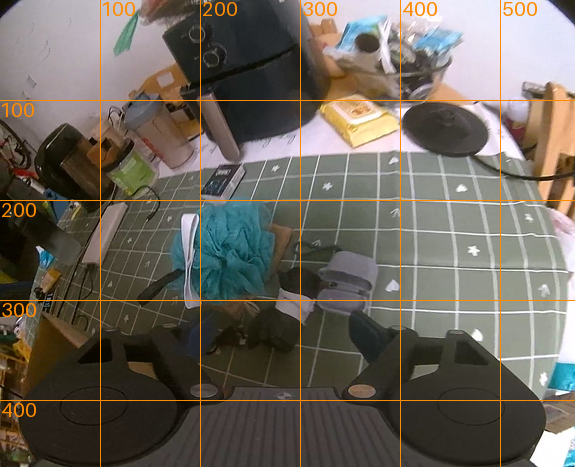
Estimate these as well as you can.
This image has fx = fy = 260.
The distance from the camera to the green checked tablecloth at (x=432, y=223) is 0.292 meters.
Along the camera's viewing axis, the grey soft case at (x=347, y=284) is 0.281 meters out.
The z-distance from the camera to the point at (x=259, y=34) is 0.334 meters.
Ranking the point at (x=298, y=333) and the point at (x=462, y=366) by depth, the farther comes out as the point at (x=298, y=333).
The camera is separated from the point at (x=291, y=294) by 0.265 meters.
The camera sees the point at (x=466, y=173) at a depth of 0.307 meters.
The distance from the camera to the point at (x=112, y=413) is 0.042 meters.
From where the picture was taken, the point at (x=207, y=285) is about 0.269 meters away.
